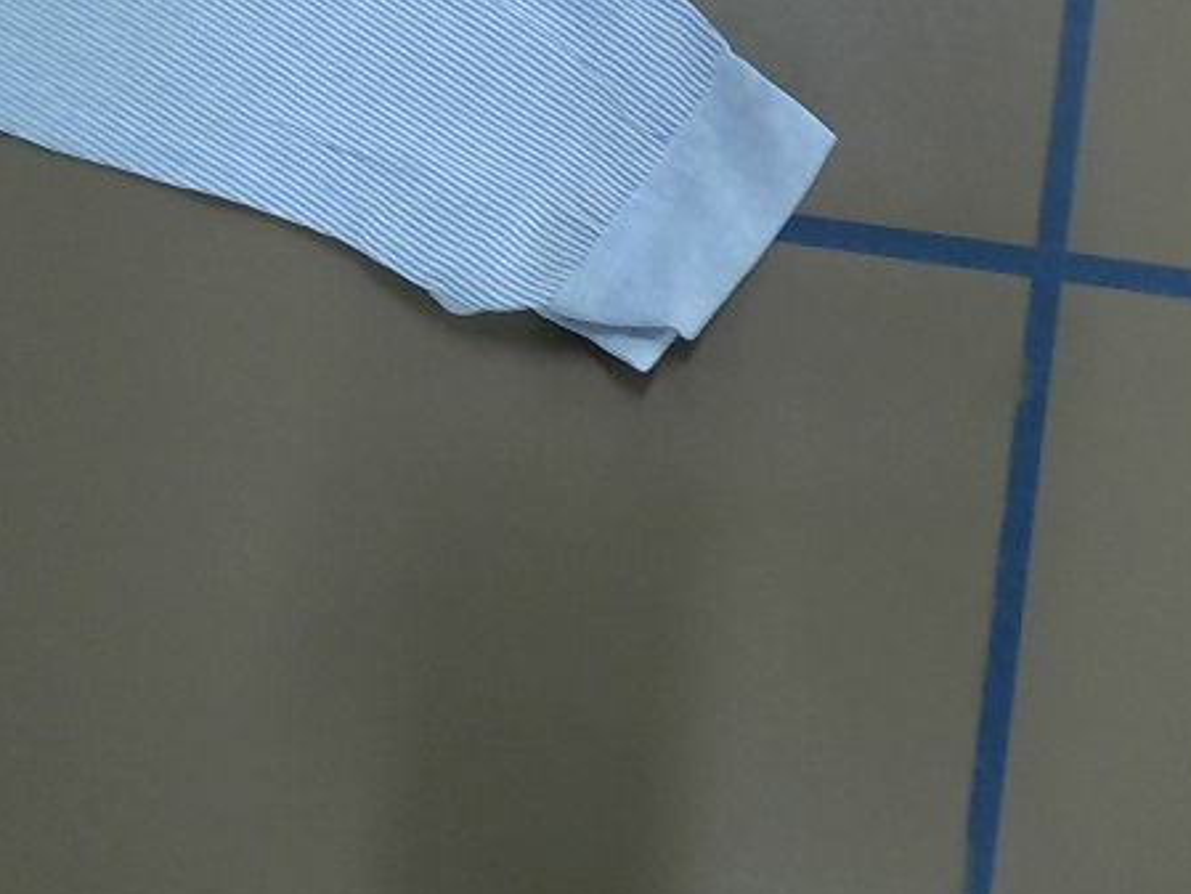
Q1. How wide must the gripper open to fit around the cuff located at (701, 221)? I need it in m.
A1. 0.044 metres

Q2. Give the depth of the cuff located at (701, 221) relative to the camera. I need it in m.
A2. 0.397 metres

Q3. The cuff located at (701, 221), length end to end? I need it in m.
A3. 0.102 metres

